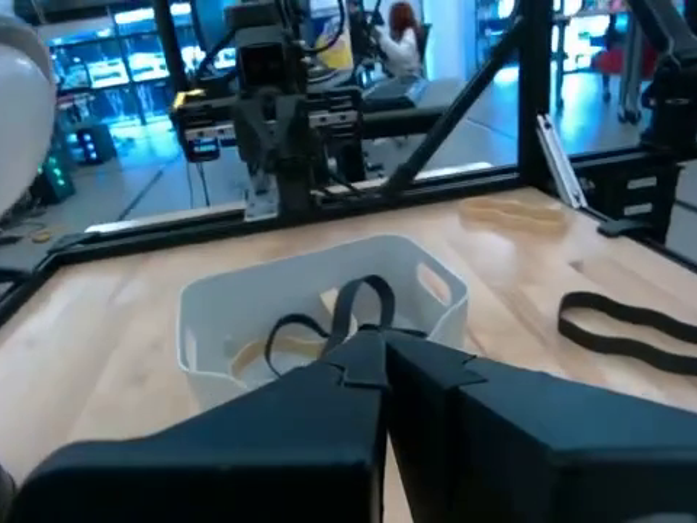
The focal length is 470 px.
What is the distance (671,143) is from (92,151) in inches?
184.31

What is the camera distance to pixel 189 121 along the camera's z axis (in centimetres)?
45.7

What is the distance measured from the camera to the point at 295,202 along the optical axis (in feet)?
2.29

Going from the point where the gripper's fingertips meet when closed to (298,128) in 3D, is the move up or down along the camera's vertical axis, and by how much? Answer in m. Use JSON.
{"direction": "up", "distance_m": 0.149}

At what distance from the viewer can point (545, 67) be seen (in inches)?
25.96

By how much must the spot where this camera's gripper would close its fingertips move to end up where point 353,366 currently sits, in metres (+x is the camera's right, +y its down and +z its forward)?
(-0.005, -0.003, -0.032)

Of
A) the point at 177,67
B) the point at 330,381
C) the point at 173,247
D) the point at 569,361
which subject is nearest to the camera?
the point at 330,381

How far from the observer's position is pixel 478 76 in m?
0.67

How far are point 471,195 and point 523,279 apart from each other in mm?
270

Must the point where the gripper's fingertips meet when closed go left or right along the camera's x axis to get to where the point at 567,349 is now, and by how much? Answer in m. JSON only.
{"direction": "right", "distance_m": 0.164}

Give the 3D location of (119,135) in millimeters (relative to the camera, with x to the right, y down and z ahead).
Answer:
(-2129, -1167, 4286)

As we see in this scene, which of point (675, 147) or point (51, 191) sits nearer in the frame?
point (675, 147)

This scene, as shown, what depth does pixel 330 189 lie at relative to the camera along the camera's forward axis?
74.7cm

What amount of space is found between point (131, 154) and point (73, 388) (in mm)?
4550

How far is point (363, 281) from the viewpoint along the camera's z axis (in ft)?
1.33

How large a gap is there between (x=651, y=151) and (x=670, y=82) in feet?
0.34

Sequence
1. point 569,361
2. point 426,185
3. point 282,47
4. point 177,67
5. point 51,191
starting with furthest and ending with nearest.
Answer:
point 51,191, point 177,67, point 426,185, point 282,47, point 569,361

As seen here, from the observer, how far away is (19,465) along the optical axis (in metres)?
0.33

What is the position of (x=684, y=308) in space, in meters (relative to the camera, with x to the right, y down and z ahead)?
(0.280, 0.039, 0.398)

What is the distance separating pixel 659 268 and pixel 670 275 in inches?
0.58

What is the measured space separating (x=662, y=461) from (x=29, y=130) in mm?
296

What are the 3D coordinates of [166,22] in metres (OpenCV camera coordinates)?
(-0.451, -0.590, 1.143)

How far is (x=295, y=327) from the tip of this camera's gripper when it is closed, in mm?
304

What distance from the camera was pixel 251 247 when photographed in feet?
2.12

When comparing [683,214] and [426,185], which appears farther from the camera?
[683,214]

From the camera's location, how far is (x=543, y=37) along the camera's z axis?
0.64 m

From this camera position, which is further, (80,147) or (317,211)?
(80,147)
